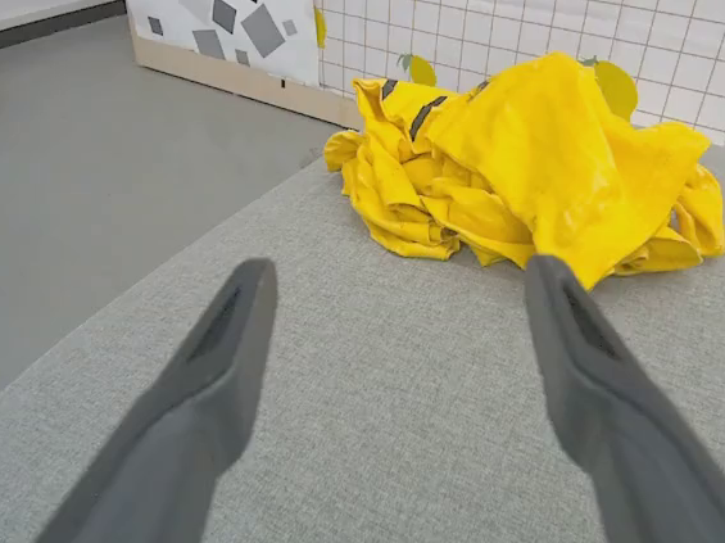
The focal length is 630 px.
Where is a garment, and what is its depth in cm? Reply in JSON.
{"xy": [507, 167], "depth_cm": 32.3}
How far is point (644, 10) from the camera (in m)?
0.909
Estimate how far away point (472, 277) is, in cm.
33.0
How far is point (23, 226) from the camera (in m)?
1.035
